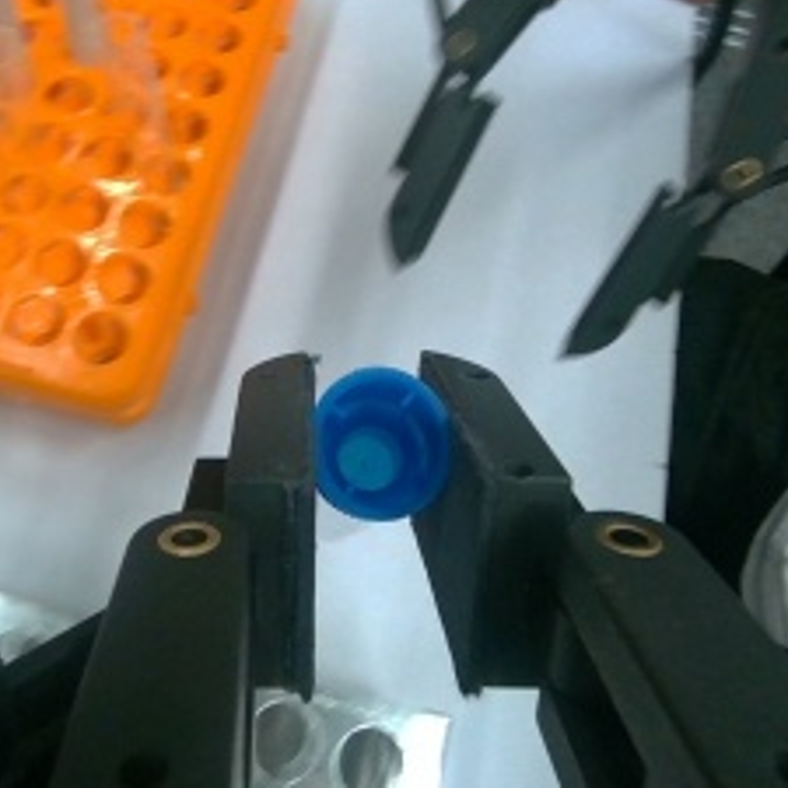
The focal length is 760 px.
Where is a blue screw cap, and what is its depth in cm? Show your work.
Pixel: (379, 411)
Edges: (383, 369), (383, 520)
Apparent span = 520 − 369 = 151 px
Actual span ≈ 1.8 cm
Distance from the camera = focal length × actual span / apparent span = 760 × 1.8 / 151 = 9.1 cm
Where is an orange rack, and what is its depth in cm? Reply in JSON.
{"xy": [1, 253], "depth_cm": 26.2}
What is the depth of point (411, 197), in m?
0.169
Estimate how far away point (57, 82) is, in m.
0.285
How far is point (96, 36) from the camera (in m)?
0.279
